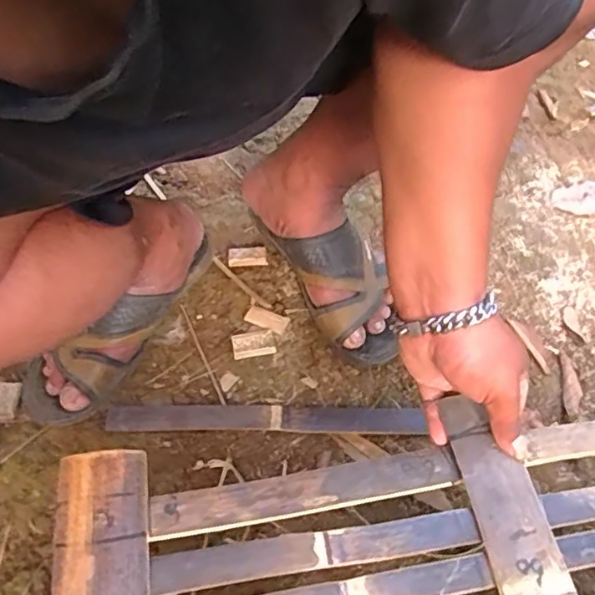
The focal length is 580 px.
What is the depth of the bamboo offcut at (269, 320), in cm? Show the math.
Opposite edges: (246, 311), (287, 327)
True size: about 4.8 cm
Size in pixels = sqrt((287 - 246)^2 + (327 - 311)^2) = 44 px
Distance = focal length * true size / size in pixels = 580 * 4.8 / 44 = 63.3 cm
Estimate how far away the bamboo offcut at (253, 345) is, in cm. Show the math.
Opposite edges: (232, 348), (274, 340)
True size: about 4.6 cm
Size in pixels = sqrt((274 - 232)^2 + (348 - 340)^2) = 43 px
Distance = focal length * true size / size in pixels = 580 * 4.6 / 43 = 62.0 cm
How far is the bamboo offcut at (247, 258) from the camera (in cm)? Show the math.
Opposite edges: (227, 258), (267, 256)
True size: about 4.8 cm
Size in pixels = sqrt((267 - 227)^2 + (258 - 256)^2) = 40 px
Distance = focal length * true size / size in pixels = 580 * 4.8 / 40 = 69.6 cm
